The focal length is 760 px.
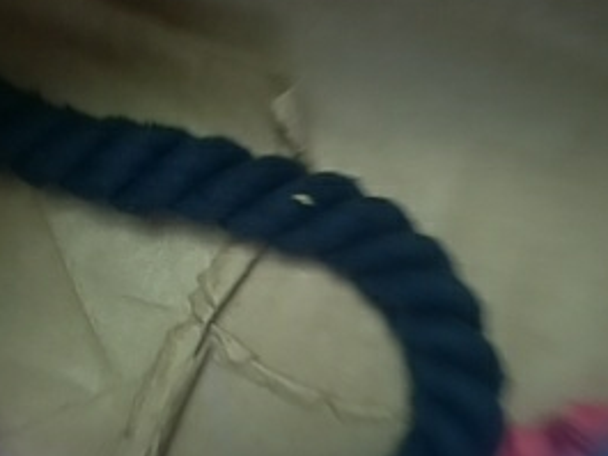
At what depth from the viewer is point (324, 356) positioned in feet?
0.495

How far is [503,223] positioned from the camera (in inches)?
5.91

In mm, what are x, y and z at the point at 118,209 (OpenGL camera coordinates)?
(-37, 4, -151)

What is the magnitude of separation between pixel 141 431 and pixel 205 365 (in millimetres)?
18

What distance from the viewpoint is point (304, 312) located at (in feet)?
0.497

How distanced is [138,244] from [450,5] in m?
0.077

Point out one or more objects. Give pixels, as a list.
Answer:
- blue rope (260, 193)

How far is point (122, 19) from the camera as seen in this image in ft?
0.504

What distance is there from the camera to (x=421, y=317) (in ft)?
0.465

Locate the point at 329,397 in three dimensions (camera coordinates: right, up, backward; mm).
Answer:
(5, -34, -150)

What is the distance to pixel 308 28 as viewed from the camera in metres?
0.152

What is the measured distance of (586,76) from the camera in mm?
148

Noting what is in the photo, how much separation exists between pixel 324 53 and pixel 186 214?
4.2 cm

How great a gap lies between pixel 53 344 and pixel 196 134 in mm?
51

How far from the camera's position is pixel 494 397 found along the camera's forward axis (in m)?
0.141
